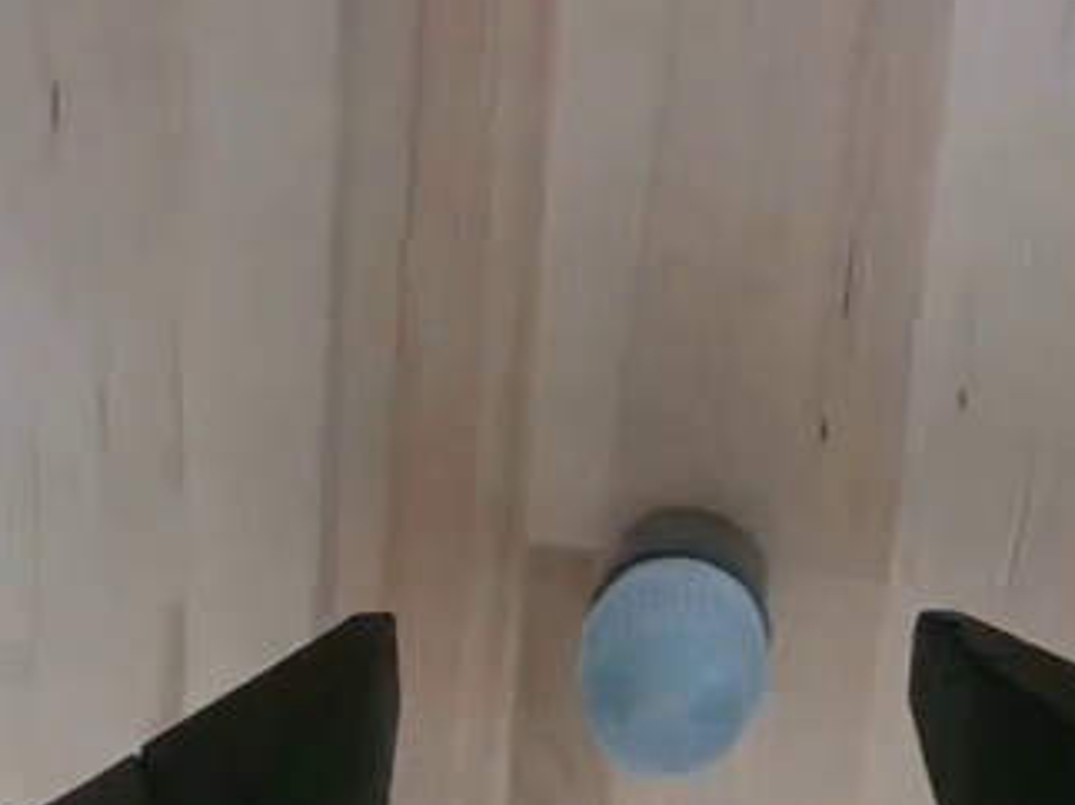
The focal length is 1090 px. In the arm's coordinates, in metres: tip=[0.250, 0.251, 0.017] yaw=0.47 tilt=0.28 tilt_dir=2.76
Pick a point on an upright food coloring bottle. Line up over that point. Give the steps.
Upright food coloring bottle: at (673, 656)
Where the gripper would land: (681, 678)
Error right in the picture ≈ 0.001 m
Error up in the picture ≈ 0.007 m
Picture right, in the arm's axes = (cos(yaw), sin(yaw)) = (cos(0.47), sin(0.47)) = (0.892, 0.453)
Picture up, in the arm's axes = (-sin(yaw), cos(yaw)) = (-0.453, 0.892)
Move = error right * picture right + error up * picture up = 0.001 * (0.892, 0.453) + 0.007 * (-0.453, 0.892) = (-0.002, 0.007) m
Target = tip + move = (0.250, 0.251) + (-0.002, 0.007) = (0.248, 0.258) m
Length of the move = sqrt((-0.002)^2 + 0.007^2) = 0.007 m
Lined up to begin with (within 0.02 m)? 0.007 < 0.02, so yes
